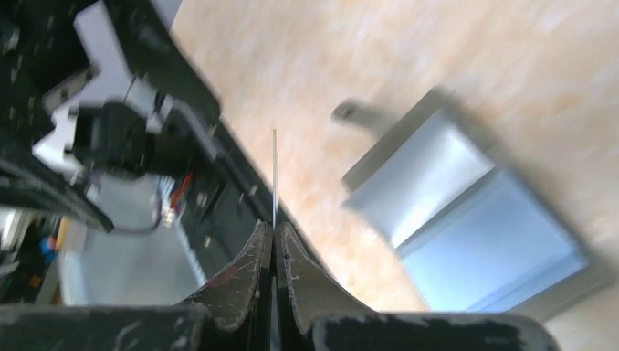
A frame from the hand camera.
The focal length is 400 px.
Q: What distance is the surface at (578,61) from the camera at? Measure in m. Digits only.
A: 0.243
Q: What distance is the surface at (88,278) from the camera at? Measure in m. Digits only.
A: 0.775
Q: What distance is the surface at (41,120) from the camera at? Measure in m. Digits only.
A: 0.208
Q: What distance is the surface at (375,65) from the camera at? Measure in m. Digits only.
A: 0.348
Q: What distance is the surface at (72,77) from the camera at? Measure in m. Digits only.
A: 0.224
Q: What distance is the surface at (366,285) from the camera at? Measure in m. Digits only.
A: 0.324
